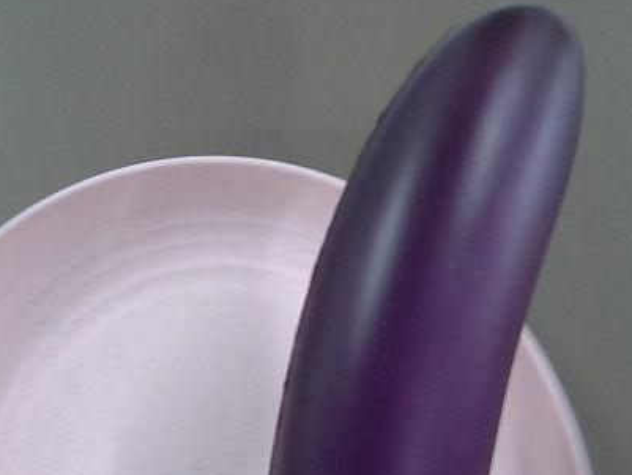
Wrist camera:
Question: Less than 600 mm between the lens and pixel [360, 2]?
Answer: yes

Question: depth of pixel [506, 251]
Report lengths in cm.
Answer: 11.6 cm

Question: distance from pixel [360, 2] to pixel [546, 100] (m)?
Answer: 0.188 m

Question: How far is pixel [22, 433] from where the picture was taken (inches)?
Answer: 9.8 in

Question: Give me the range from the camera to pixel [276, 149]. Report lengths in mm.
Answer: 283 mm

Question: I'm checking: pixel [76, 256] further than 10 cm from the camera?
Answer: yes

